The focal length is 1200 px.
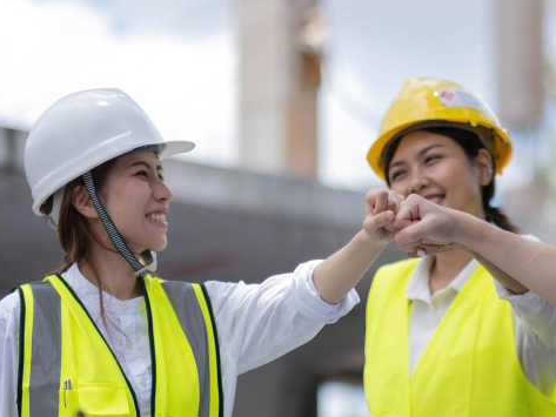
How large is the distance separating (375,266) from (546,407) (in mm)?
6935

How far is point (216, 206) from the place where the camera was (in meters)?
9.00

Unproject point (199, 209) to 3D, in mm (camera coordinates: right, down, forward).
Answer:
(-586, 9, 9002)

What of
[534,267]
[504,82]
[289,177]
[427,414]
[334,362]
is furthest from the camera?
[504,82]

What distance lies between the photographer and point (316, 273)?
3.42 m

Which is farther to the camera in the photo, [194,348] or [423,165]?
[423,165]

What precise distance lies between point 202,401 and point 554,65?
805 inches

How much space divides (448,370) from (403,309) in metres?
0.33

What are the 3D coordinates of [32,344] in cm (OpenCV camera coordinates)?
(-63, 35, 312)

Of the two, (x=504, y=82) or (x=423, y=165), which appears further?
(x=504, y=82)

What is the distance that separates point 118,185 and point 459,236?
979 millimetres

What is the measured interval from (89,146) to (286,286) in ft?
2.26

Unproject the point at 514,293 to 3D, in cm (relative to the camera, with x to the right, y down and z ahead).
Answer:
(68, 24, 347)

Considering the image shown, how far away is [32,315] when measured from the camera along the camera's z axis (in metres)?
3.16

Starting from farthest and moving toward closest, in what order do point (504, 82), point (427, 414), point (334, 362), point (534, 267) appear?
point (504, 82) > point (334, 362) > point (427, 414) > point (534, 267)

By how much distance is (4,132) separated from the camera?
785cm

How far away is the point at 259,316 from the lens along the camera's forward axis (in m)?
3.43

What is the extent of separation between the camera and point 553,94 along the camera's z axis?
22.5 m

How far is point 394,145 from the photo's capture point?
4.31m

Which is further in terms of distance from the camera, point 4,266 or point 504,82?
point 504,82

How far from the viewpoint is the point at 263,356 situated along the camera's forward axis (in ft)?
11.4

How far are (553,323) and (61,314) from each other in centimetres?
144

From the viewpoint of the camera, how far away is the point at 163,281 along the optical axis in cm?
349
